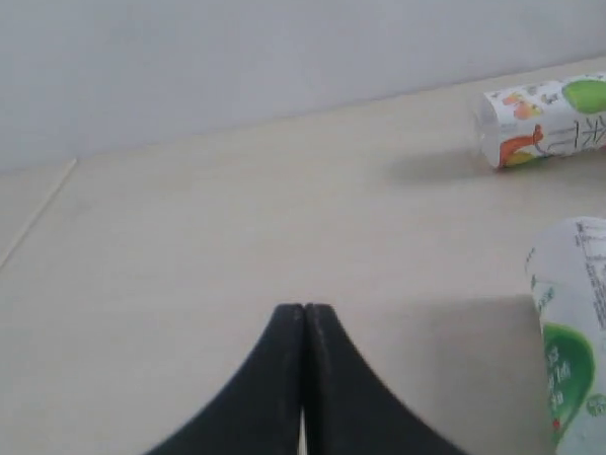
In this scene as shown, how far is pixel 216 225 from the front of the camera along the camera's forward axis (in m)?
0.509

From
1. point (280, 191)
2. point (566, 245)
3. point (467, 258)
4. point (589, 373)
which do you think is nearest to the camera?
point (589, 373)

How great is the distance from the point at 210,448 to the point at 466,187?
1.421 ft

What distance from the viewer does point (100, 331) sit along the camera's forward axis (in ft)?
1.380

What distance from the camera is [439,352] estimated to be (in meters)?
0.327

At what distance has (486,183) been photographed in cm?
45.9

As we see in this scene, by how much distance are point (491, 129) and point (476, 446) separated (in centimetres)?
29.4

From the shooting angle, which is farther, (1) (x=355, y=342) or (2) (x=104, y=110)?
(2) (x=104, y=110)

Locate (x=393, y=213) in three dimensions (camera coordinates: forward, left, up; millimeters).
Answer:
(455, -83, 13)

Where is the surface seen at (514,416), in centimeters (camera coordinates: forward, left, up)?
(28.3, -11.7, -10.4)

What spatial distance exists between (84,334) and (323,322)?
374 millimetres

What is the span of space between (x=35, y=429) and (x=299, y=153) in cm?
37.5

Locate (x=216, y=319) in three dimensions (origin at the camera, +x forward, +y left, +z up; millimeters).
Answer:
(400, 69, -73)

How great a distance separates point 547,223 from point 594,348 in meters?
0.186

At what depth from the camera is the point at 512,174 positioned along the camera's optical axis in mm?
461

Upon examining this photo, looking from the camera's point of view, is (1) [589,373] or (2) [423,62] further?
(2) [423,62]

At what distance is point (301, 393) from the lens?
0.336ft

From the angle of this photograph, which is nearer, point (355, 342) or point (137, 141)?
point (355, 342)

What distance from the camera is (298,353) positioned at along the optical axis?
0.094m

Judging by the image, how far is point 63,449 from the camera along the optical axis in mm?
337

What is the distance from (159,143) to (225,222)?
0.818 ft

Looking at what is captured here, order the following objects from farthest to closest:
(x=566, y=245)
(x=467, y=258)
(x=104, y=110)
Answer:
1. (x=104, y=110)
2. (x=467, y=258)
3. (x=566, y=245)

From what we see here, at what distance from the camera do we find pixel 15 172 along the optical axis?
0.727 metres
